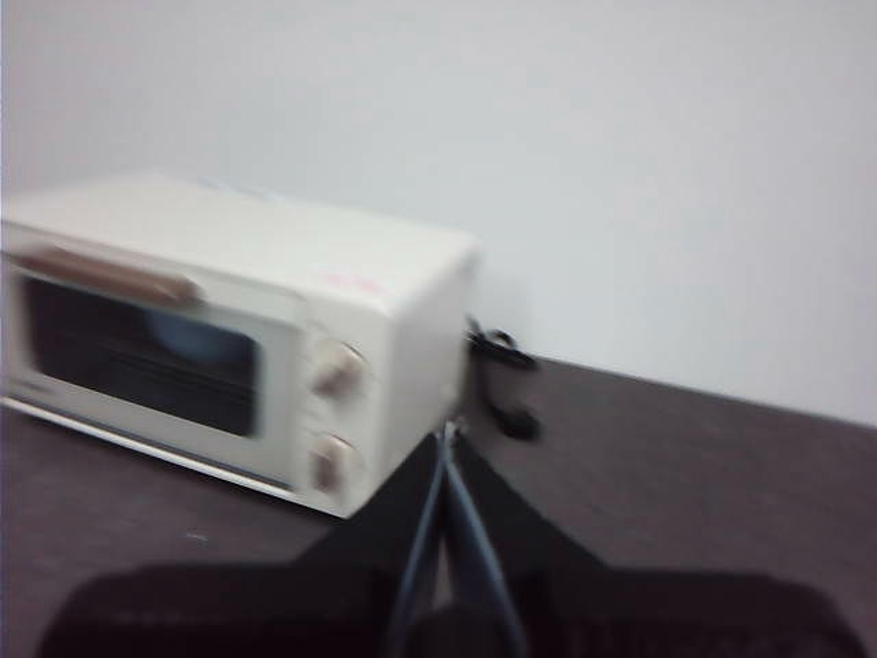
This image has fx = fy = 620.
The distance separating the oven near (235, 336) from the fingertips is thirty-four centimetres.
